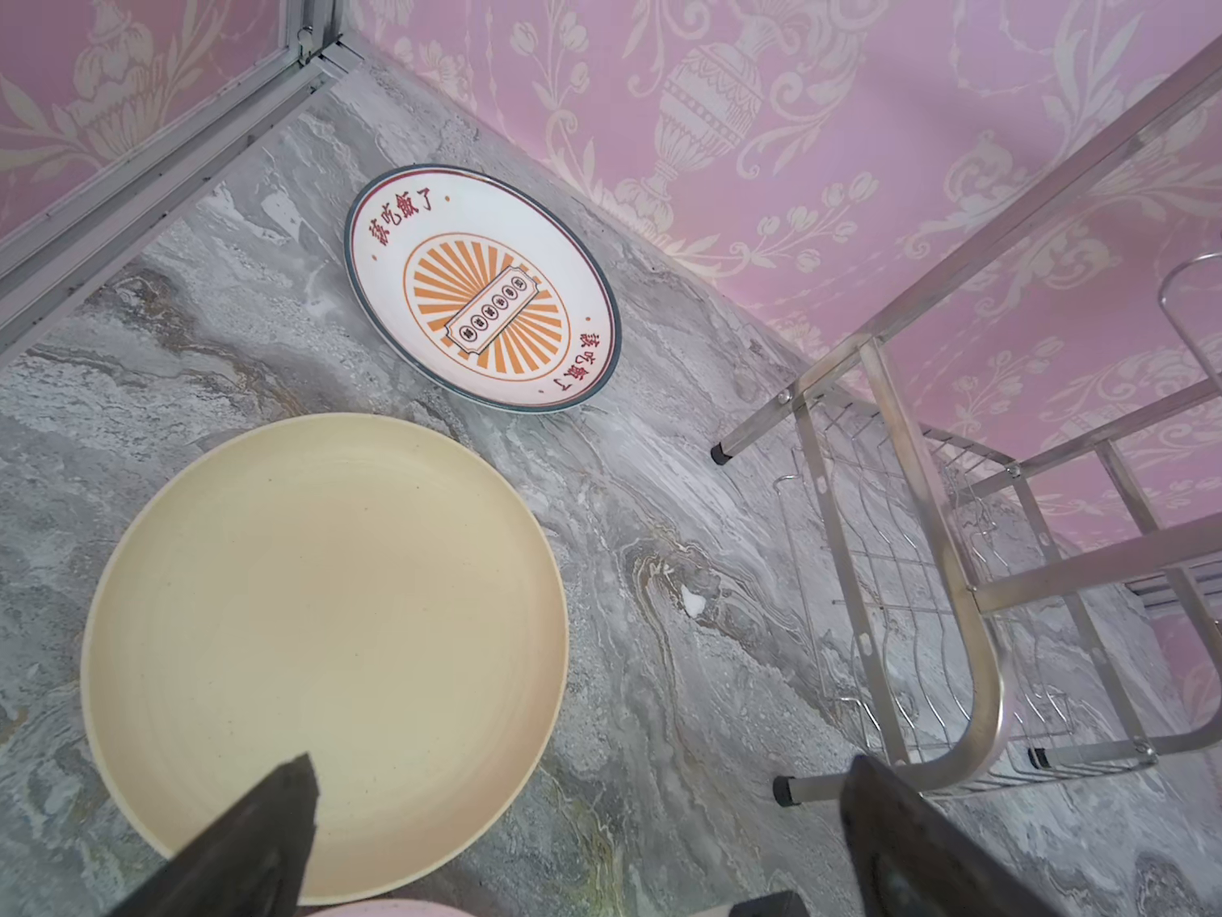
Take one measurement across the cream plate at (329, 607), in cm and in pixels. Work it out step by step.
Physical size ≈ 19.4 cm
Edge pixels: (102, 576), (551, 729)
Size in the image = √((551 - 102)² + (729 - 576)²) = 474 px
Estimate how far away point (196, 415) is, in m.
0.273
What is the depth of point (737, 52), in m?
0.436
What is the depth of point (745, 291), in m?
0.588
